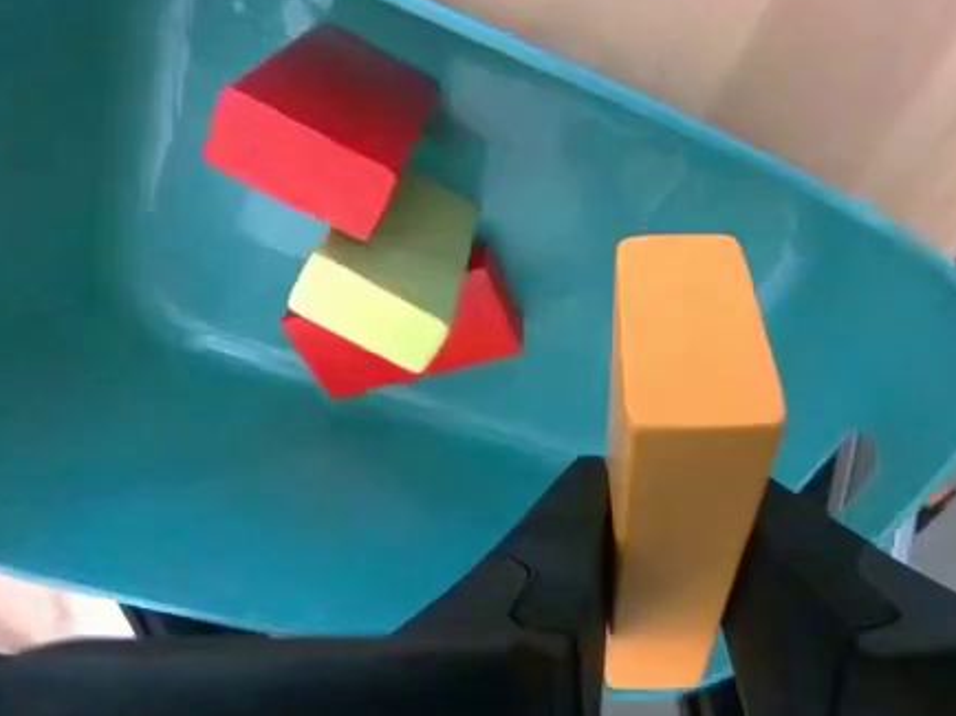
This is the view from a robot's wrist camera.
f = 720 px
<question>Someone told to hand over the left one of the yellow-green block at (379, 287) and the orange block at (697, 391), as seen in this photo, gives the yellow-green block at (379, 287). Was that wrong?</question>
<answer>no</answer>
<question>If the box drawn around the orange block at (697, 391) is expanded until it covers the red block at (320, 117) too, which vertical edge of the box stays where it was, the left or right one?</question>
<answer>right</answer>
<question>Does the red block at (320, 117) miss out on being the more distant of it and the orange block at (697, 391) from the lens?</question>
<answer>no</answer>
